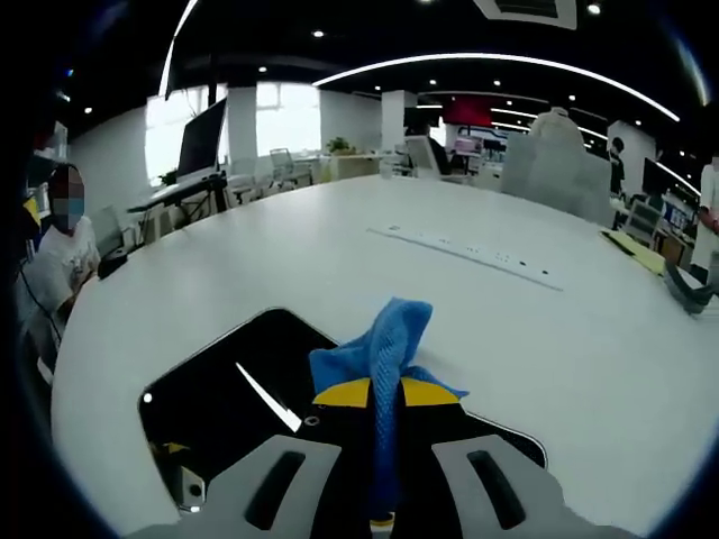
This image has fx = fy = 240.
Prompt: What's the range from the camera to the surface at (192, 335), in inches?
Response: 6.3 in

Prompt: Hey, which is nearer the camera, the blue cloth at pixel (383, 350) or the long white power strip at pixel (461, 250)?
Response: The blue cloth

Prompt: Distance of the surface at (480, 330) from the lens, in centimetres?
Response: 17.4 cm

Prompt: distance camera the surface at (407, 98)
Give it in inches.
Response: 185.4 in

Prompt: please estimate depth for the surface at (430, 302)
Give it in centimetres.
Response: 20.8 cm

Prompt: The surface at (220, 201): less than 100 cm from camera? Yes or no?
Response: Yes

